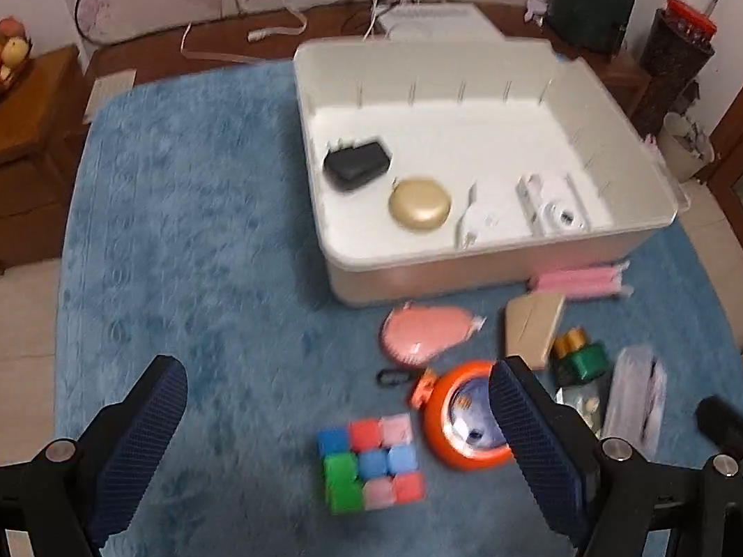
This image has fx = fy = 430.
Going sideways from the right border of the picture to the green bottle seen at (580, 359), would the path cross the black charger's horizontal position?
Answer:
no
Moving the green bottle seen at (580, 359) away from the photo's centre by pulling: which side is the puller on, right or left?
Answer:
right
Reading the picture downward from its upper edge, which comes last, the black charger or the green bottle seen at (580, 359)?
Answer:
the green bottle
